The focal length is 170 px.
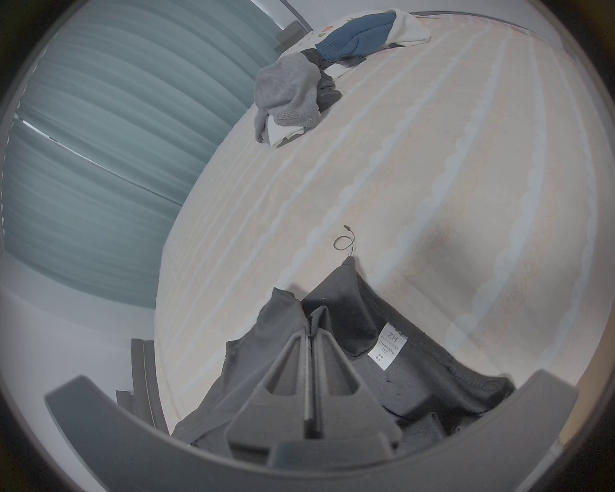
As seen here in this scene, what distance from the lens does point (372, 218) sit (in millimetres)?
149

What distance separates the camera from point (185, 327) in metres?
0.35

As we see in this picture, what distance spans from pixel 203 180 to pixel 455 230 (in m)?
1.00

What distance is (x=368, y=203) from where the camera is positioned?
0.16 meters

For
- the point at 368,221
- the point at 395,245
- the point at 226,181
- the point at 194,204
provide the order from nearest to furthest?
the point at 395,245 < the point at 368,221 < the point at 226,181 < the point at 194,204

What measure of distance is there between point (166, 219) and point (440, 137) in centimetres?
183.9

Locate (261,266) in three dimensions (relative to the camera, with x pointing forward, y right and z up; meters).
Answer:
(0.223, -0.063, -0.026)

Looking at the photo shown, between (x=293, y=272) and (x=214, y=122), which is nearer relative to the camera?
(x=293, y=272)

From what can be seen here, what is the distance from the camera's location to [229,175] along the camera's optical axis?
46.2cm

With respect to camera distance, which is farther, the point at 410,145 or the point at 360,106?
the point at 360,106

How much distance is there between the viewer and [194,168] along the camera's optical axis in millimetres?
1132

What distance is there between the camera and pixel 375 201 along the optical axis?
0.497 ft

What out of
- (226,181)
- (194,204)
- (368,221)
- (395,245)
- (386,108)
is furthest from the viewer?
(194,204)

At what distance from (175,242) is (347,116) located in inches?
37.62

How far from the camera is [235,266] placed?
0.27 m

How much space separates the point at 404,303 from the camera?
11.2cm

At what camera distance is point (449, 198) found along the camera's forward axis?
0.11 metres

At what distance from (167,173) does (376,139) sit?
1571 millimetres

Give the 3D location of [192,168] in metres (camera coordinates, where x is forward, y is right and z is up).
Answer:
(1.126, -0.948, 0.651)

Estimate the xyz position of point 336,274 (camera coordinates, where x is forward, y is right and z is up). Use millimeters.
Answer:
(137, 25, -23)

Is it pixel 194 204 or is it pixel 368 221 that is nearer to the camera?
pixel 368 221

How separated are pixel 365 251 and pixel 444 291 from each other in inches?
2.85

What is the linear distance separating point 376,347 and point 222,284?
0.869 feet
